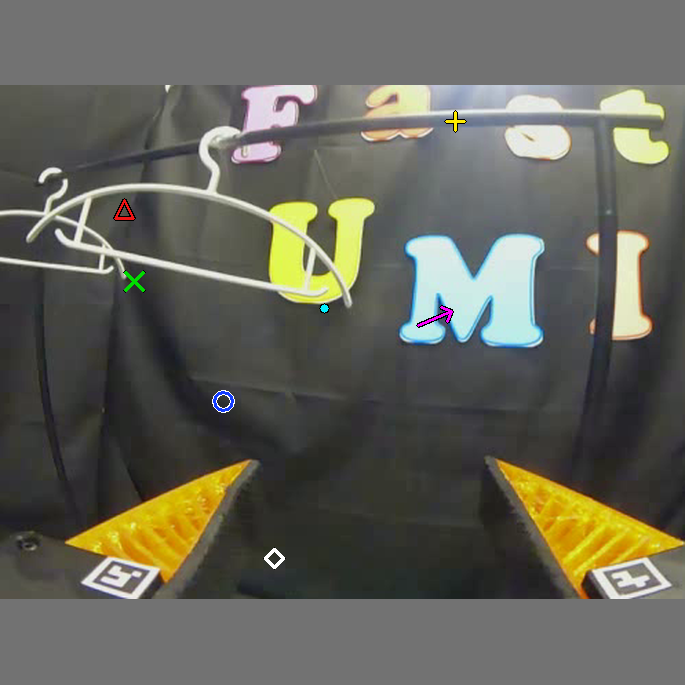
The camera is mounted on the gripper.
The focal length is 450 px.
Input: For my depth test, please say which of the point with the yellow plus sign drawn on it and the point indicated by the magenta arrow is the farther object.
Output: That would be the point indicated by the magenta arrow.
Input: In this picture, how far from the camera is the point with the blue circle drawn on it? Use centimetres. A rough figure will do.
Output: Its depth is about 112 cm.
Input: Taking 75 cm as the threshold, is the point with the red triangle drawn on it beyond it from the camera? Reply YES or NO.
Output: YES
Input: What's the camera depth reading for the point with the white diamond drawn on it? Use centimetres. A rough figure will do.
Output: 111 cm, roughly.
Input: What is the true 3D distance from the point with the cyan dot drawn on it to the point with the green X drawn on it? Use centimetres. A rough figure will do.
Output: It's about 59 cm.
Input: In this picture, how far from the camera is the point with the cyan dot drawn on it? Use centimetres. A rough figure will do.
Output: 108 cm.
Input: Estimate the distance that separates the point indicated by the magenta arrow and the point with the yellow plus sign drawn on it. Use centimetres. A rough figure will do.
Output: My estimate is 71 cm.
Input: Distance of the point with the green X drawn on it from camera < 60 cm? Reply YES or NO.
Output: NO
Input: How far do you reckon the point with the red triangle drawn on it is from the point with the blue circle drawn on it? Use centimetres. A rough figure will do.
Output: Estimated: 74 cm.
